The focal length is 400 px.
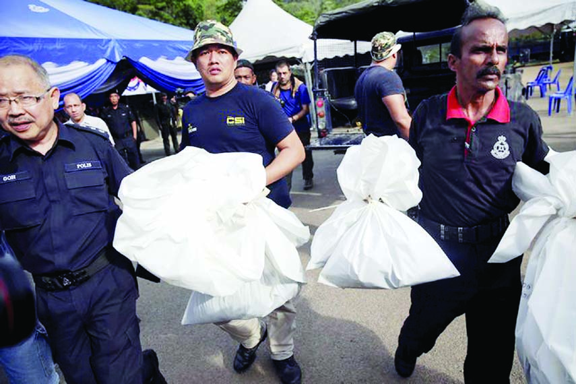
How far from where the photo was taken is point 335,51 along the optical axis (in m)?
11.1

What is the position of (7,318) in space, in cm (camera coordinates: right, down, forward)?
(-81, 36, 116)

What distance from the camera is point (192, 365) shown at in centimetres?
267

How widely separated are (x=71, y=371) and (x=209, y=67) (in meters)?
1.60

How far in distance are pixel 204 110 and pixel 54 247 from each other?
1015mm

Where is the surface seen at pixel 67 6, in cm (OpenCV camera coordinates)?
(-484, -407, 880)

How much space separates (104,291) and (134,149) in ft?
22.7

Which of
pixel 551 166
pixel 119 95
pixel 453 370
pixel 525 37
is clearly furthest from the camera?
pixel 525 37

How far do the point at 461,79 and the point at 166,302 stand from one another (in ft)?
9.74

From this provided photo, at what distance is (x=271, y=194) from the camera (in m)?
2.30

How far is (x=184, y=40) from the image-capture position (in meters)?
10.4

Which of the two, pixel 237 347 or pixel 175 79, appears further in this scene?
pixel 175 79

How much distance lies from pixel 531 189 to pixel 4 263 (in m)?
1.89

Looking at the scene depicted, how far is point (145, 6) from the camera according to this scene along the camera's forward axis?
20125mm

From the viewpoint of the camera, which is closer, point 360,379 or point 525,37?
point 360,379

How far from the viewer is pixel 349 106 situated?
21.5ft

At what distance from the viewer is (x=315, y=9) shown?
41312 mm

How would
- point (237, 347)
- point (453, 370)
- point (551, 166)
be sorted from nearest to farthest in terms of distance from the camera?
point (551, 166), point (453, 370), point (237, 347)

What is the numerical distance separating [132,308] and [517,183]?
5.98 feet

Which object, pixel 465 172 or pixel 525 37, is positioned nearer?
pixel 465 172

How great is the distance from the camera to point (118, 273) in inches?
73.9

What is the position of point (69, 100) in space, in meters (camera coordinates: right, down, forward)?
(-2.85, -1.20, 5.23)

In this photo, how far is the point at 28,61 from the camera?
1675 mm
